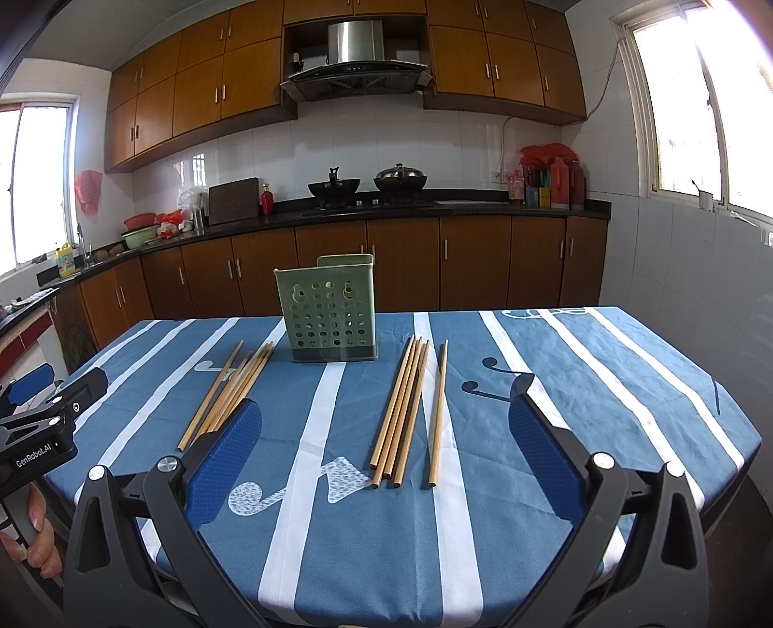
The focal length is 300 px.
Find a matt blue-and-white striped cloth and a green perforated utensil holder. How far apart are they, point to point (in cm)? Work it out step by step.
Matt blue-and-white striped cloth: pixel (320, 550), depth: about 17.3 cm
Green perforated utensil holder: pixel (328, 310), depth: about 40.4 cm
Offset across the image: about 19.0 cm
Depth offset = 40.4 - 17.3 = 23.1 cm
Straight-line distance = sqrt(offset across the image^2 + depth offset^2) = sqrt(19.0^2 + 23.1^2) = 29.9 cm
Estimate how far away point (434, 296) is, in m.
1.663
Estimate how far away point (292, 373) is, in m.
0.408
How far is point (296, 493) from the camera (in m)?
0.225
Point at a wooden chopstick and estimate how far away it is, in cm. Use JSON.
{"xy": [444, 361], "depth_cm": 41.3}
